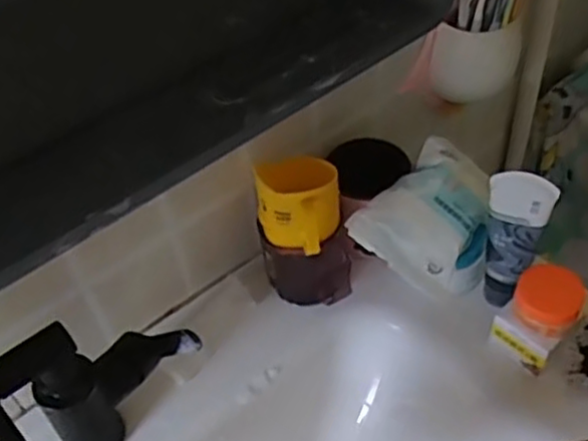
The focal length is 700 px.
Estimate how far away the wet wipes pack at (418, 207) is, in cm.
67.4
